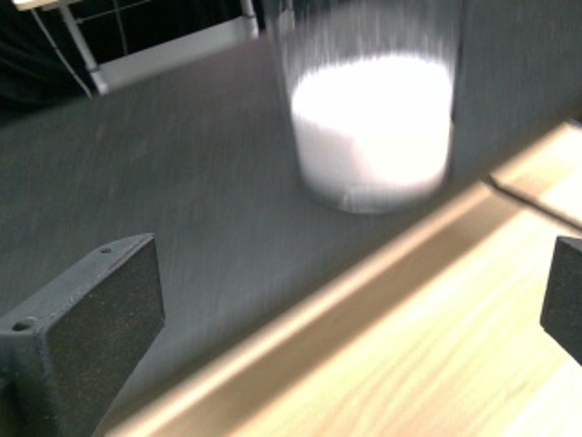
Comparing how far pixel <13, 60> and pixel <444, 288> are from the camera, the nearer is pixel <444, 288>.
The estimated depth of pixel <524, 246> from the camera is 37.2 centimeters.
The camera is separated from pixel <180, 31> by 179.3 centimeters.
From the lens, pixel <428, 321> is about 33.4 centimeters away.
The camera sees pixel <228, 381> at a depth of 32.8 centimeters.
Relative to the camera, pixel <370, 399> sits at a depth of 29.6 centimeters.
